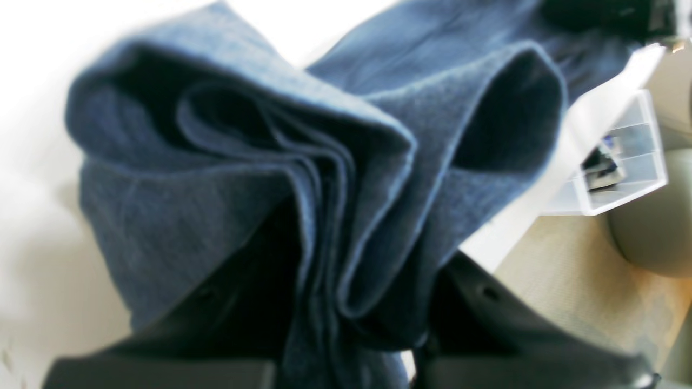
What is the depth value of the spot at (607, 31)? Round it.
About 25 centimeters
Of the spot at (605, 176) and the spot at (60, 272), which has the smaller depth?
The spot at (60, 272)
Which is at less depth: the spot at (39, 276) or the spot at (513, 234)?
The spot at (39, 276)
Say whether the spot at (664, 260) is located less than 110 centimeters from the camera that shot this.
No
distance camera the spot at (536, 254)
Round it.
About 164 centimeters
